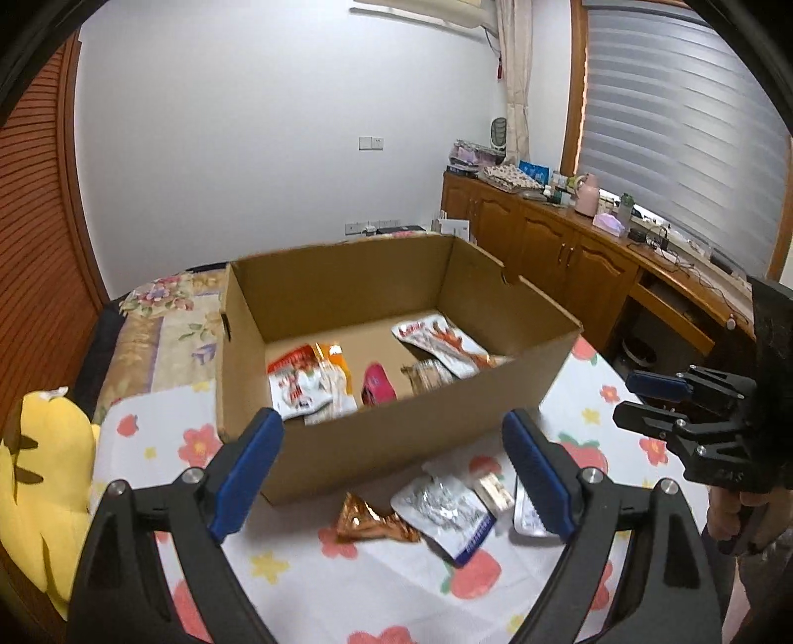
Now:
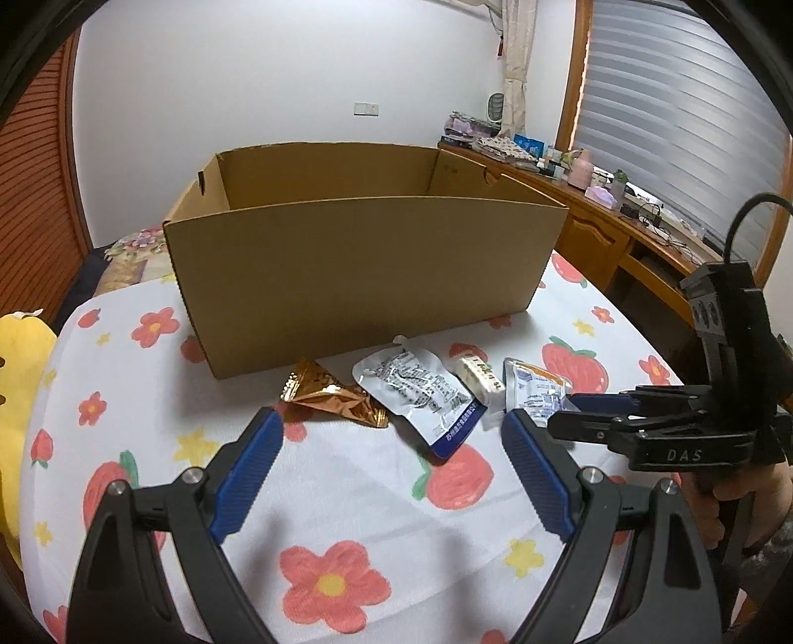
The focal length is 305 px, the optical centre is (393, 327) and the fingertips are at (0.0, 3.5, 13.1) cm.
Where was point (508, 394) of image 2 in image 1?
[517, 505]
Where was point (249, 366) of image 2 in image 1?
[299, 495]
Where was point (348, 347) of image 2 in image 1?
[384, 473]
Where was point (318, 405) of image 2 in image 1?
[366, 532]
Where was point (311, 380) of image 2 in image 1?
[358, 513]
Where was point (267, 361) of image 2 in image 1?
[314, 490]
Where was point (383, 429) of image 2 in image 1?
[417, 543]
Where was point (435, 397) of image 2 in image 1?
[458, 520]
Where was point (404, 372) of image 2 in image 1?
[433, 502]
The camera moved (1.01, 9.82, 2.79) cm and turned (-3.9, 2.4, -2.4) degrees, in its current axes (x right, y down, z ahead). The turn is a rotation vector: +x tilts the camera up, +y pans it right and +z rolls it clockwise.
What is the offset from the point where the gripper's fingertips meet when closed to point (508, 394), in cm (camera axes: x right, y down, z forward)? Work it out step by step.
Same point in image 1: (517, 505)
Lens distortion: too large to triangulate
Depth ≈ 20.5 cm
Right of the camera ≈ 8.3 cm
Down from the camera ≈ 4.8 cm
Offset = (right, down, depth) − fingertips = (8.3, 4.8, 20.5) − (0.0, 3.5, 13.1) = (8.3, 1.3, 7.4) cm
Between the fingers? no
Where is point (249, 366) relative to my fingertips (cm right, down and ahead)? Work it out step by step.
Same point in image 1: (299, 495)
Lens distortion: too large to triangulate
Depth ≈ 19.8 cm
Right of the camera ≈ -10.3 cm
Down from the camera ≈ 2.8 cm
Offset = (right, down, depth) − fingertips = (-10.3, 2.8, 19.8) − (0.0, 3.5, 13.1) = (-10.3, -0.7, 6.7) cm
Between the fingers? no
